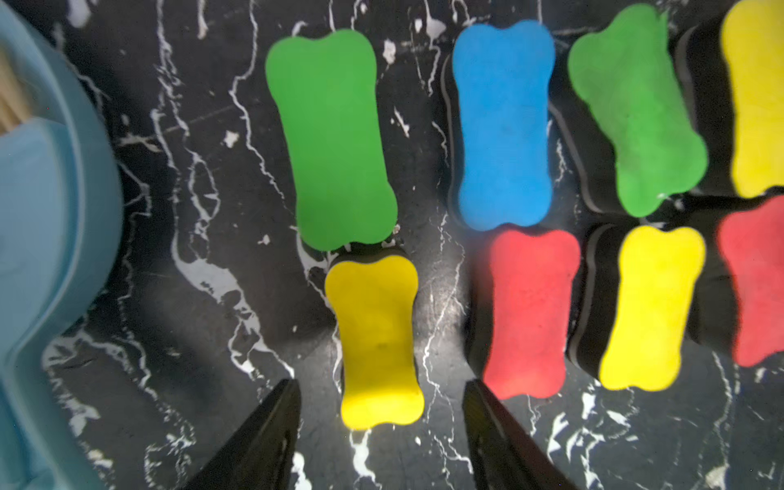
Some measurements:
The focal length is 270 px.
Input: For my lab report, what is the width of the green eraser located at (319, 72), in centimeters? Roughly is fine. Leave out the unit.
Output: 3
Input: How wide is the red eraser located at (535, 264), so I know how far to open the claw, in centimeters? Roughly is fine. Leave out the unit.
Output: 3
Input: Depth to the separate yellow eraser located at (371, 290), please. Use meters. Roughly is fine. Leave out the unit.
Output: 0.11
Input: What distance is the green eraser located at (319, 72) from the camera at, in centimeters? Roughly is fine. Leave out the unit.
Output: 10
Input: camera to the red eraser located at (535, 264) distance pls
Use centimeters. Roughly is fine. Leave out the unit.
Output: 11
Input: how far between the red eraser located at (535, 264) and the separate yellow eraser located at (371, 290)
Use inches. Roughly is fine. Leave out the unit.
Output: 3
